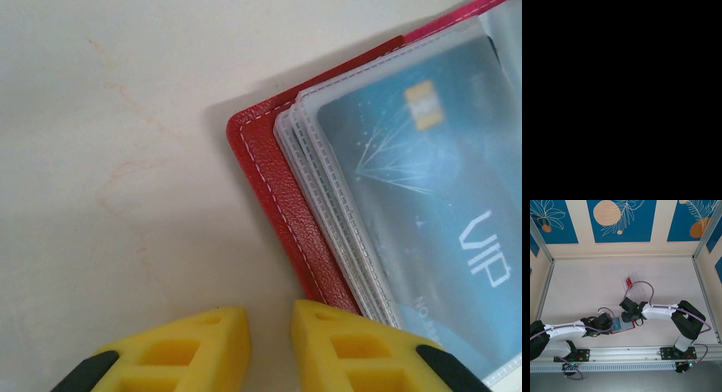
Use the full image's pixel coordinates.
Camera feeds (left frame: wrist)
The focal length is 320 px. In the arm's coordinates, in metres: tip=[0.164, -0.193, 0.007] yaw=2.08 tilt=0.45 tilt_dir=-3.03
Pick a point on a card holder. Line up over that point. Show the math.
Card holder: pixel (269, 188)
Spot straight below the gripper: (266, 315)
Offset right in the picture ≈ -0.001 m
Offset up in the picture ≈ 0.037 m
Picture right, in the arm's axes = (cos(yaw), sin(yaw)) = (cos(2.08), sin(2.08)) = (-0.487, 0.873)
Picture up, in the arm's axes = (-sin(yaw), cos(yaw)) = (-0.873, -0.487)
Move = offset right × picture right + offset up × picture up = -0.001 × (-0.487, 0.873) + 0.037 × (-0.873, -0.487) = (-0.032, -0.019) m
New position = tip + move = (0.164, -0.193) + (-0.032, -0.019) = (0.132, -0.212) m
Length of the move = √((-0.032)² + (-0.019)²) = 0.037 m
Already lined up (within 0.02 m)? 0.037 ≥ 0.02, so no
